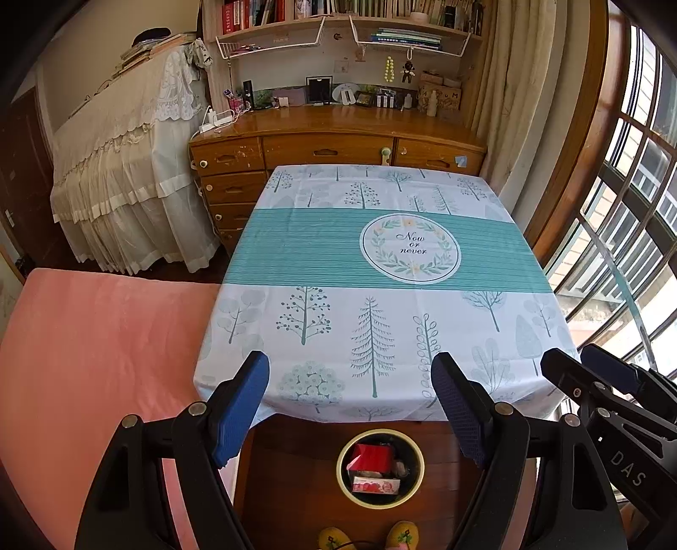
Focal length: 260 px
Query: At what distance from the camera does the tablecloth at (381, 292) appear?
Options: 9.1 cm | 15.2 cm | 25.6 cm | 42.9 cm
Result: 42.9 cm
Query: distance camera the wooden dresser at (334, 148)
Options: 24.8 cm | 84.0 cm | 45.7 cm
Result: 84.0 cm
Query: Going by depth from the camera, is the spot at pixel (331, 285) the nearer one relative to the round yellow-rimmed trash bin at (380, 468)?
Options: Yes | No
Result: Yes
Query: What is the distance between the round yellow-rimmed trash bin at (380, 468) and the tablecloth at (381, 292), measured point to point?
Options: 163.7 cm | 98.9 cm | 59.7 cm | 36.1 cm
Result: 59.7 cm
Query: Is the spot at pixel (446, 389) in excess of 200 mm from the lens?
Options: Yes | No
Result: No
